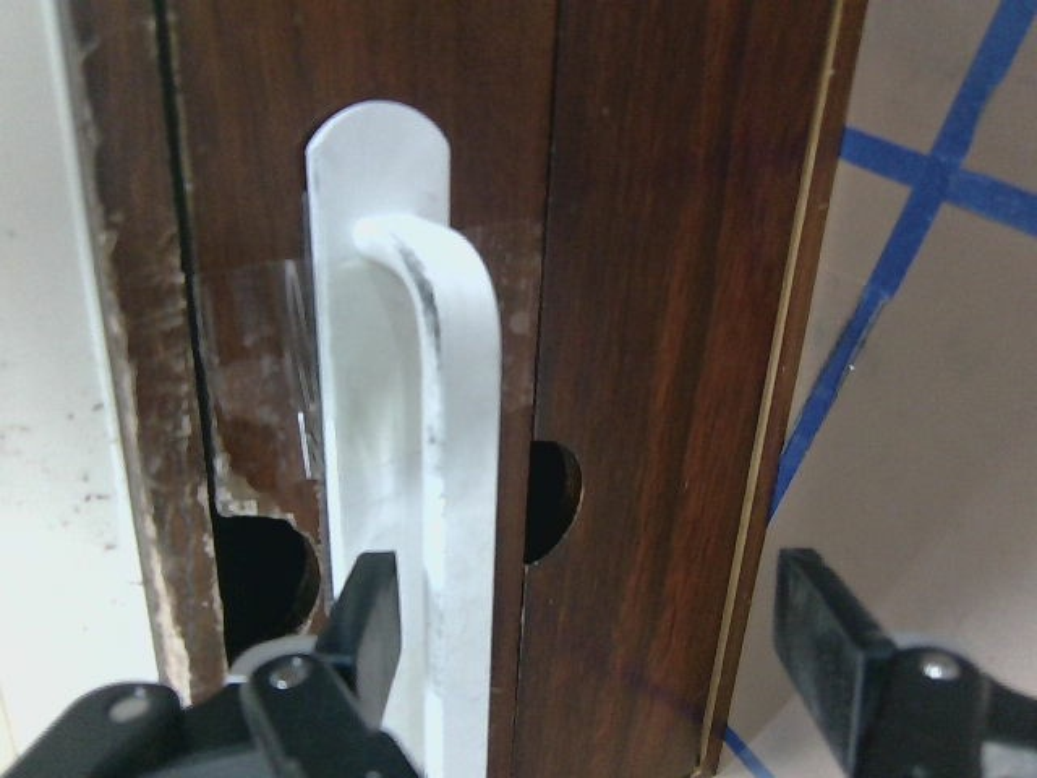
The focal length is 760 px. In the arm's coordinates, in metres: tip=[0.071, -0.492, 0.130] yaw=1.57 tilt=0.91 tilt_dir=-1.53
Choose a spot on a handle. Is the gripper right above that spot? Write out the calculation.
Handle: at (405, 406)
Spot straight below the gripper: (909, 445)
Offset right in the picture ~ -0.031 m
Offset up in the picture ~ 0.034 m
Picture right, in the arm's axes = (cos(yaw), sin(yaw)) = (cos(1.57), sin(1.57)) = (0.001, 1.000)
Picture up, in the arm's axes = (-sin(yaw), cos(yaw)) = (-1.000, 0.001)
Move = offset right * picture right + offset up * picture up = -0.031 * (0.001, 1.000) + 0.034 * (-1.000, 0.001) = (-0.034, -0.031) m
Goal = tip + move = (0.071, -0.492) + (-0.034, -0.031) = (0.037, -0.523) m
Distance to move = sqrt((-0.034)**2 + (-0.031)**2) = 0.046 m
Lined up (within 0.02 m)? 0.046 >= 0.02, so no
